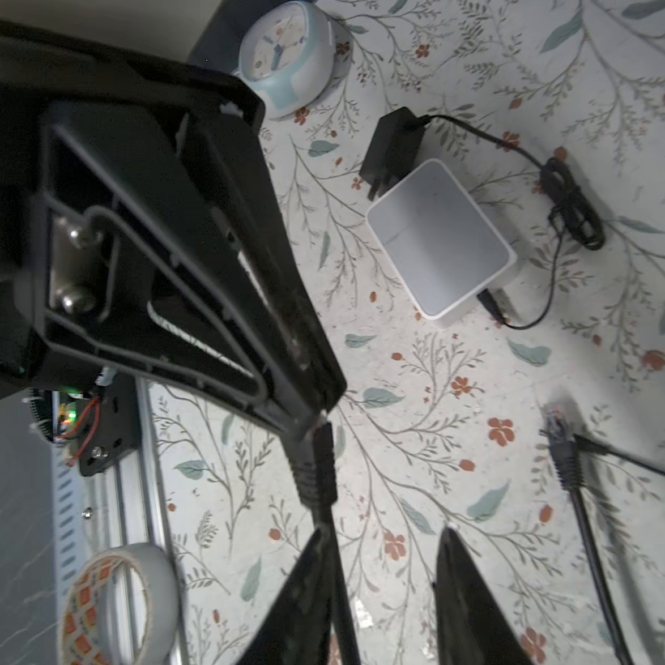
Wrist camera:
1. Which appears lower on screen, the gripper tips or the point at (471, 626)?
the point at (471, 626)
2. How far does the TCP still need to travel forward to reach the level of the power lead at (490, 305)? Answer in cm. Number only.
16.3
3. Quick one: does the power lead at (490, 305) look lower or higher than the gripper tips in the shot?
higher
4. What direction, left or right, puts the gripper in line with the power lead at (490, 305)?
right
